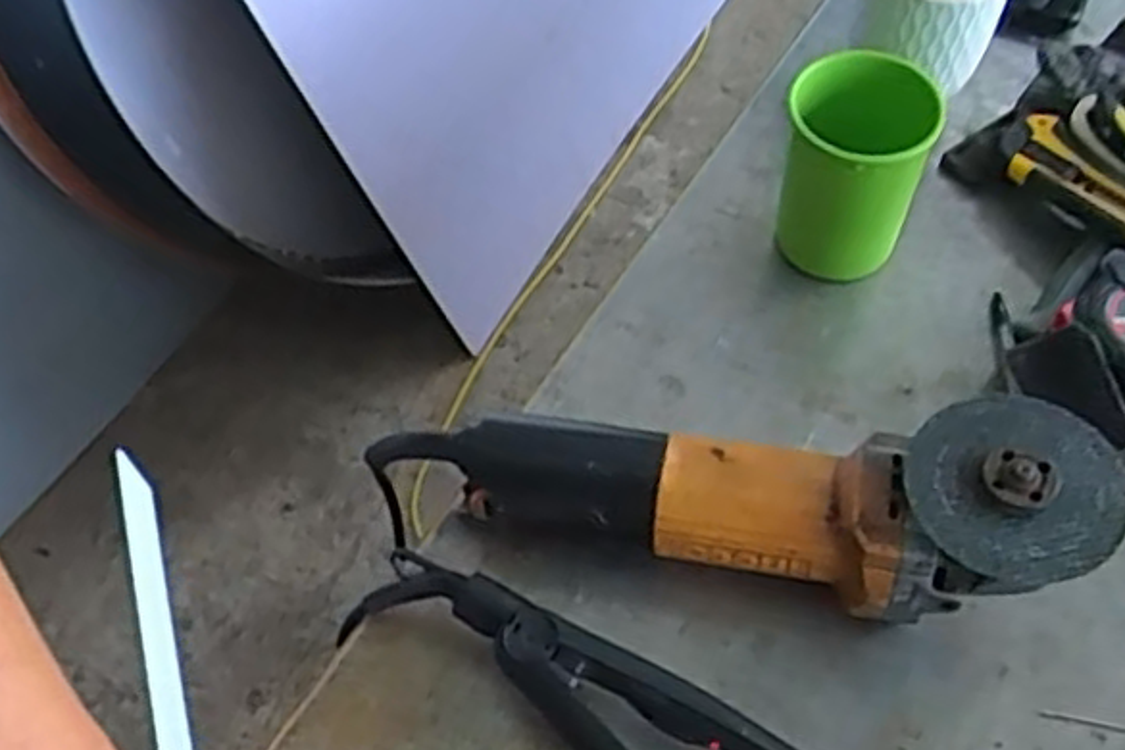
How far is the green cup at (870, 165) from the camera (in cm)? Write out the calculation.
Endpoints: (859, 49), (859, 279)
Real span ≈ 12.3 cm
Span in pixels = 279 - 49 = 230 px
Focal length ≈ 1140 px
Depth = focal length * real span / span in pixels = 1140 * 12.3 / 230 = 61.0 cm
